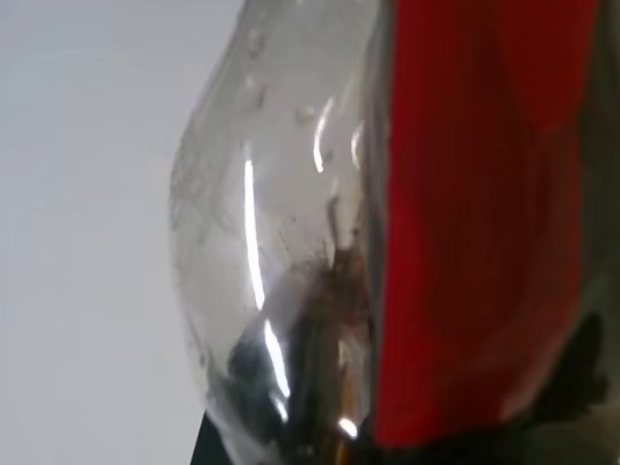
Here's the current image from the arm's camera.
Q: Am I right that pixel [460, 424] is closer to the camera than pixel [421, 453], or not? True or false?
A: false
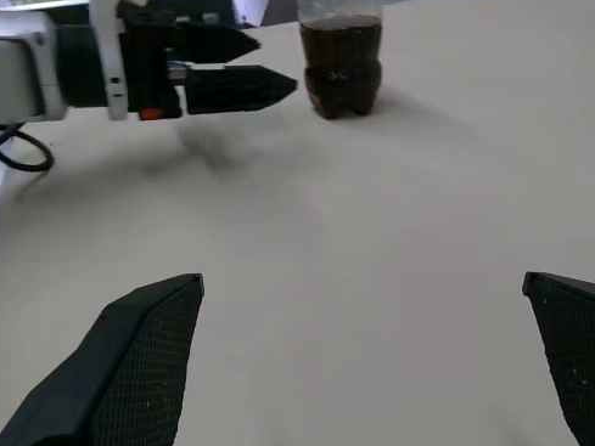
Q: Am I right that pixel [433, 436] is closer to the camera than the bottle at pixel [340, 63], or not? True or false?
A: true
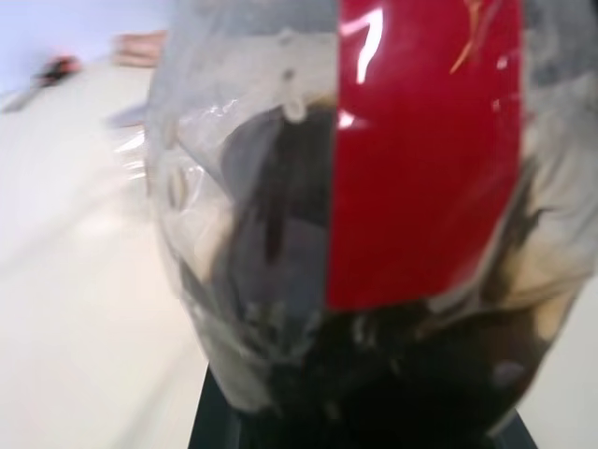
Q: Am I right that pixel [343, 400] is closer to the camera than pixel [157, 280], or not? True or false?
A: true
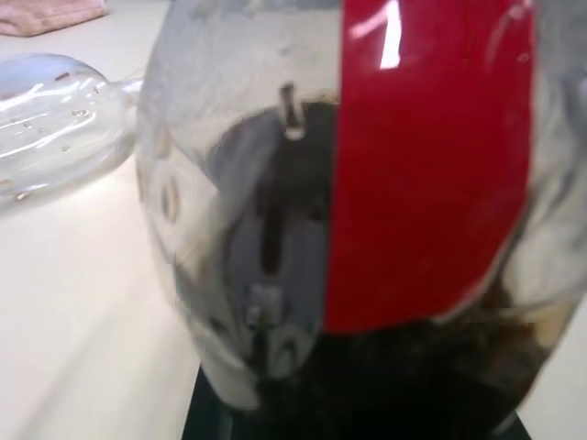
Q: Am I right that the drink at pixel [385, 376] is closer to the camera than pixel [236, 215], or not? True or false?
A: true
